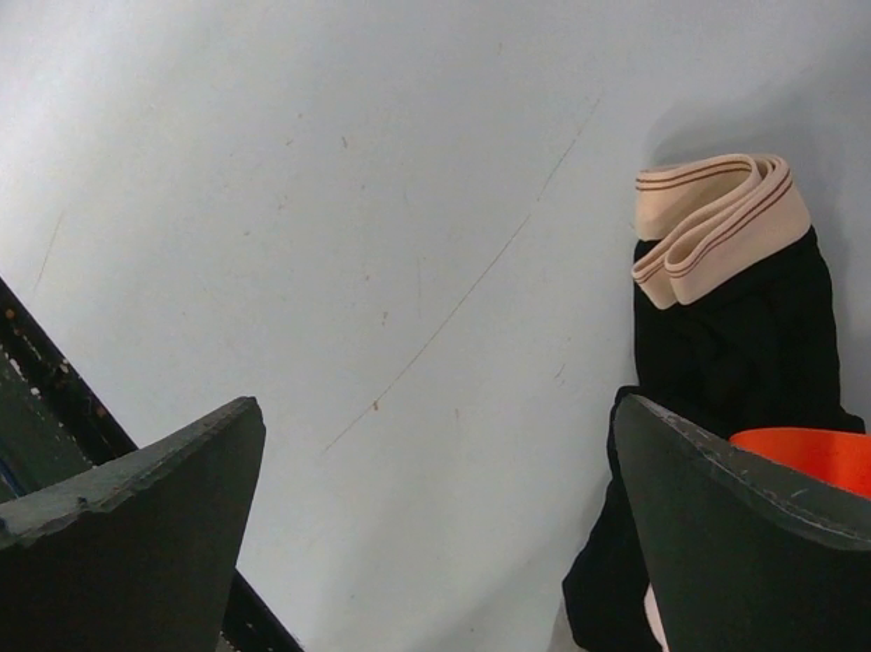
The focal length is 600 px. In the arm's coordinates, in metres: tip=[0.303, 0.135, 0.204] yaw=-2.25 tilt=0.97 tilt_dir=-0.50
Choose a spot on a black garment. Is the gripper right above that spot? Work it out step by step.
Black garment: at (735, 350)
Spot straight below the gripper: (526, 390)
Error right in the picture ≈ 0.102 m
Error up in the picture ≈ 0.020 m
Picture right, in the arm's axes = (cos(yaw), sin(yaw)) = (cos(-2.25), sin(-2.25)) = (-0.628, -0.778)
Picture up, in the arm's axes = (-sin(yaw), cos(yaw)) = (0.778, -0.628)
Move = error right × picture right + error up × picture up = 0.102 × (-0.628, -0.778) + 0.020 × (0.778, -0.628) = (-0.048, -0.092) m
Goal = tip + move = (0.303, 0.135) + (-0.048, -0.092) = (0.255, 0.043) m
Length of the move = √((-0.048)² + (-0.092)²) = 0.104 m
Lined up (within 0.02 m)? 0.104 ≥ 0.02, so no
